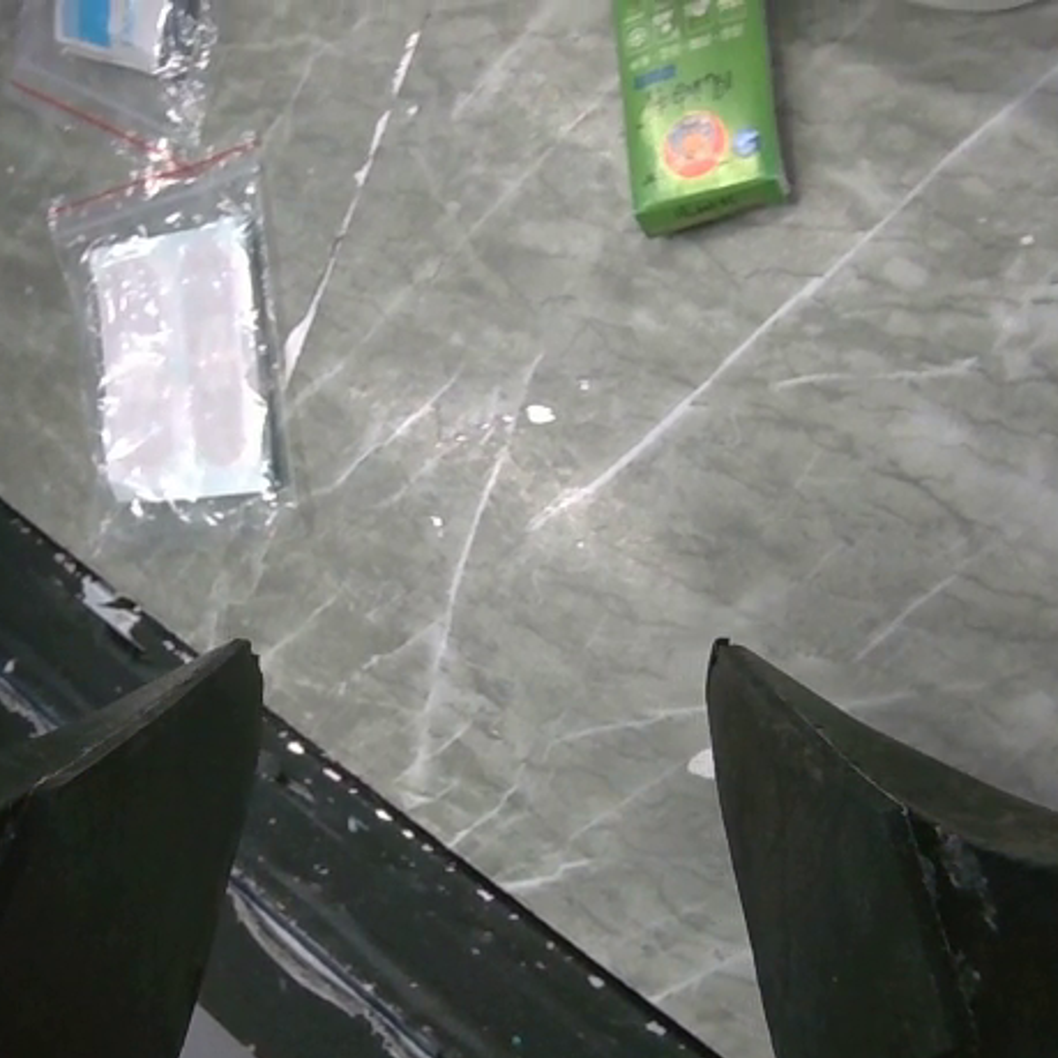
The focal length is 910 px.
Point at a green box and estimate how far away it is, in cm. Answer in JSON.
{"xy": [694, 104], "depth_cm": 21.0}
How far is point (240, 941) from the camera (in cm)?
32.1
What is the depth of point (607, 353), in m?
0.245
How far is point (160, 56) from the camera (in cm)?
29.4
